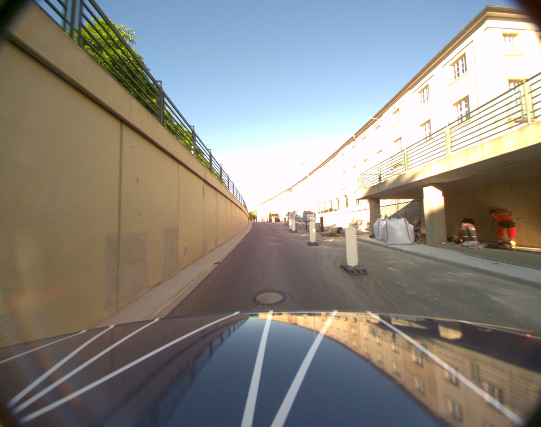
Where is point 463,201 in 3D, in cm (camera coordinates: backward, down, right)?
(-1021, -75, 1030)

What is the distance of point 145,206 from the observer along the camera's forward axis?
379 centimetres

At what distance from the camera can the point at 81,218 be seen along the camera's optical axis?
248 cm

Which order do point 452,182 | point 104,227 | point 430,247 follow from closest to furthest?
point 104,227 < point 452,182 < point 430,247

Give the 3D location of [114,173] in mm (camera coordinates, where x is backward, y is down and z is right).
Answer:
(-3056, -675, -2520)

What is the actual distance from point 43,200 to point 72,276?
96 centimetres

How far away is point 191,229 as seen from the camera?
6.05 metres

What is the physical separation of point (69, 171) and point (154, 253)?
85.7 inches

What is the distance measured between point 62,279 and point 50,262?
27 cm

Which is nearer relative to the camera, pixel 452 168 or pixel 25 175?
pixel 25 175

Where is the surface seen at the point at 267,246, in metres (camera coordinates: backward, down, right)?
(-10.42, 1.69, -0.21)

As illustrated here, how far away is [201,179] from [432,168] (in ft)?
27.5

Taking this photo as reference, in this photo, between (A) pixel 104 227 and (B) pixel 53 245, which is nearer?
(B) pixel 53 245

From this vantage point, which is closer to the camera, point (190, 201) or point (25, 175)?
point (25, 175)

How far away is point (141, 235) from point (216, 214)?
5.36 m

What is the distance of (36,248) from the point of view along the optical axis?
1998mm

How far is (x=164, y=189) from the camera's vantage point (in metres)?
4.47

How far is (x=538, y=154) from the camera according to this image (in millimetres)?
4349

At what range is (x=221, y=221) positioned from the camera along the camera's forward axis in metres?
10.1

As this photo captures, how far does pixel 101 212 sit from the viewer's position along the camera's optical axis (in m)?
2.80

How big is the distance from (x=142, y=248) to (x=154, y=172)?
5.33 ft

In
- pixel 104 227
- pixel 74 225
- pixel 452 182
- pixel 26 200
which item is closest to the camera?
pixel 26 200

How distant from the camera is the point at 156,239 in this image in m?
4.11
